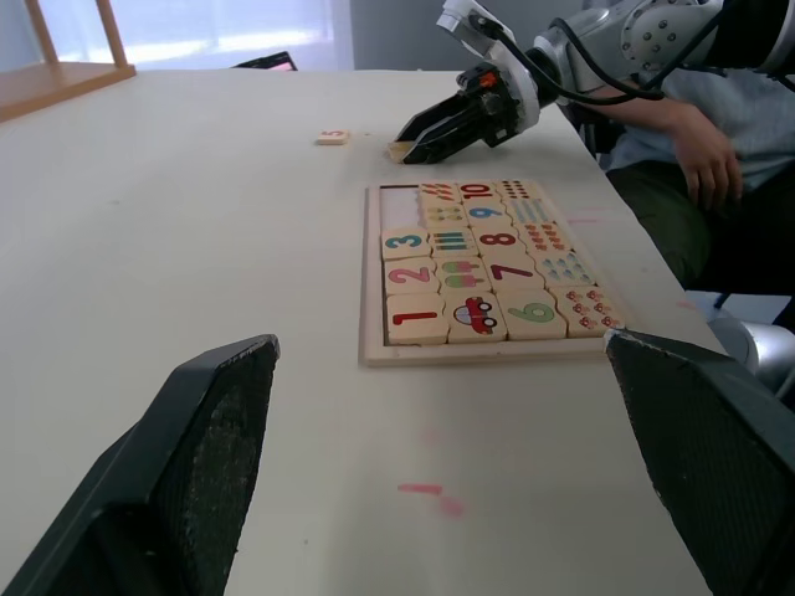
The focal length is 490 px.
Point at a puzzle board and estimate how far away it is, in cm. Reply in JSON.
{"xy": [481, 276], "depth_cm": 26.2}
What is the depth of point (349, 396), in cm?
19.8
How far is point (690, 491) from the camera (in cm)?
7.5
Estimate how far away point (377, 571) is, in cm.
14.1
